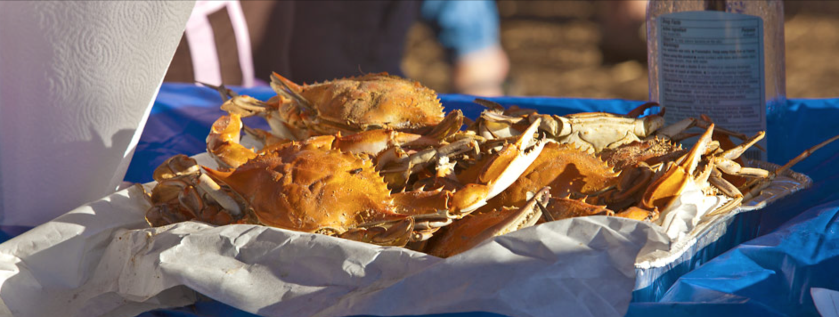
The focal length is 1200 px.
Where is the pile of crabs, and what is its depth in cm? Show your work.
Position in the image: (438, 164)
Opposite edges: (156, 169), (770, 174)
Size in the image = sqrt((770 - 156)^2 + (174 - 169)^2) = 614 px
Real size ≈ 42.6 cm
Depth = focal length * real size / size in the image = 1200 * 42.6 / 614 = 83.3 cm
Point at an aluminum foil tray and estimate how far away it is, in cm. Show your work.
Position in the image: (711, 237)
Opposite edges: (633, 294), (802, 173)
Size in the image = sqrt((802 - 633)^2 + (294 - 173)^2) = 208 px
Real size ≈ 13.7 cm
Depth = focal length * real size / size in the image = 1200 * 13.7 / 208 = 79.0 cm
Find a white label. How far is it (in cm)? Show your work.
Position in the image: (712, 70)
Opposite edges: (679, 13), (764, 158)
Size in the image = sqrt((764 - 679)^2 + (158 - 13)^2) = 168 px
Real size ≈ 13.7 cm
Depth = focal length * real size / size in the image = 1200 * 13.7 / 168 = 97.9 cm
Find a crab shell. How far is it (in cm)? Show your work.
Position in the image: (318, 193)
Opposite edges: (207, 169), (412, 220)
Size in the image = sqrt((412 - 207)^2 + (220 - 169)^2) = 211 px
Real size ≈ 13.8 cm
Depth = focal length * real size / size in the image = 1200 * 13.8 / 211 = 78.5 cm
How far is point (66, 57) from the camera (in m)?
0.882
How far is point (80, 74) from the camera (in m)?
0.893
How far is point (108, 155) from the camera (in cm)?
93.5
